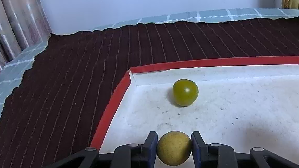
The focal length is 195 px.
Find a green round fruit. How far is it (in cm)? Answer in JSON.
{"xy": [185, 92], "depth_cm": 23.9}
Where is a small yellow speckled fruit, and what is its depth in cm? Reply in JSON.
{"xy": [174, 148], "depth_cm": 12.5}
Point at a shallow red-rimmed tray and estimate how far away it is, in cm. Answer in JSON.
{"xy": [113, 106], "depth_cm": 23.5}
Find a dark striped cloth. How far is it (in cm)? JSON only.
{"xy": [72, 77], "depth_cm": 36.2}
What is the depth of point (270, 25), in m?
0.410
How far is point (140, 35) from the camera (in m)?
0.458
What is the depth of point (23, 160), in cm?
21.1
